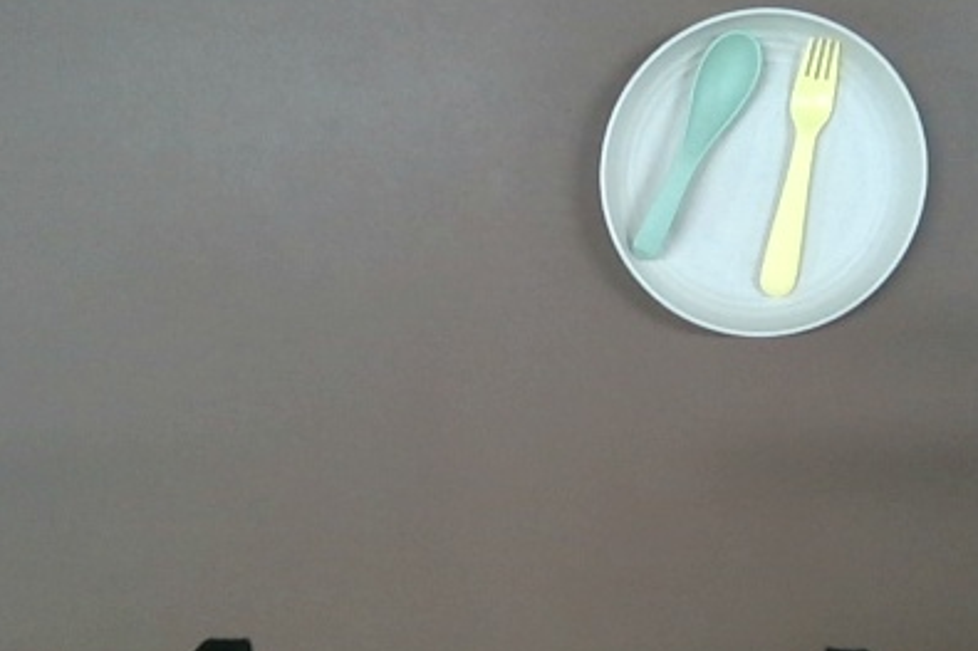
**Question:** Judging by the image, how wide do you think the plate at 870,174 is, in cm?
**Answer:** The physical width of the plate at 870,174 comes out to 20.4 centimetres.

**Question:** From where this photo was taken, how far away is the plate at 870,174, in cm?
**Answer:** Looking through the camera, the plate at 870,174 is about 60.5 centimetres away.

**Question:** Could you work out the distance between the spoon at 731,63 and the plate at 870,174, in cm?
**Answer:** A string stretched from the spoon at 731,63 to the plate at 870,174 would measure 11.2 centimetres.

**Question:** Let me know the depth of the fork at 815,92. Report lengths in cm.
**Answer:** Along the camera's viewing axis, the fork at 815,92 is 59.4 centimetres out.

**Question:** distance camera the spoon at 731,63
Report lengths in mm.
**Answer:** The depth of the spoon at 731,63 is 591 millimetres.

